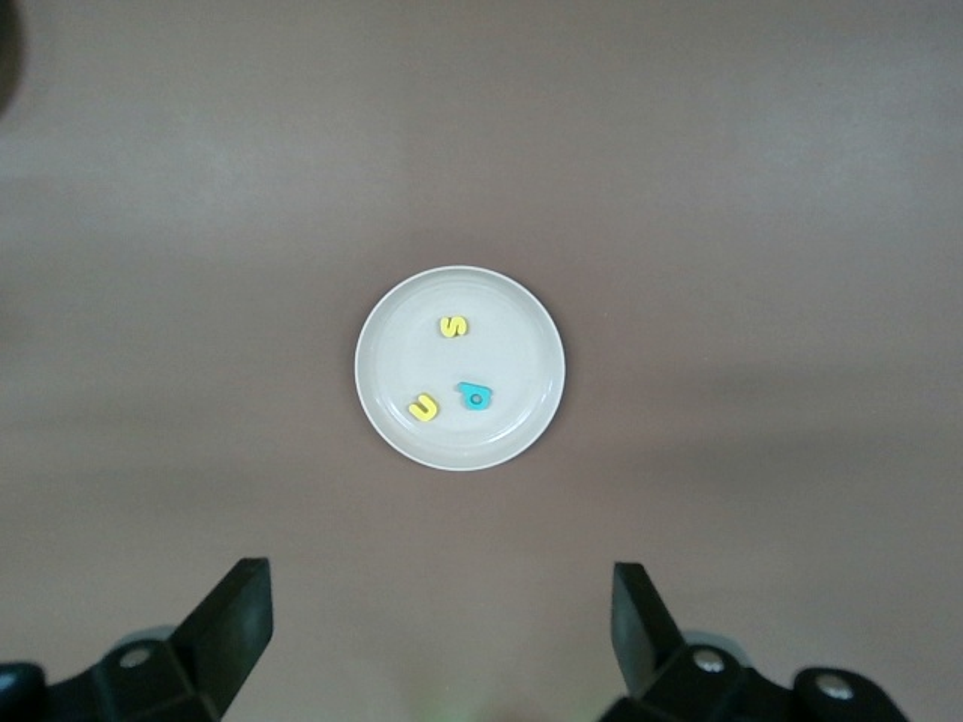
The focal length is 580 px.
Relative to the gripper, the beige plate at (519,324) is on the right.
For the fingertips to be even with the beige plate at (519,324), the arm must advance 16 inches.
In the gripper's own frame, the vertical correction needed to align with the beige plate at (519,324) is 2 inches up.
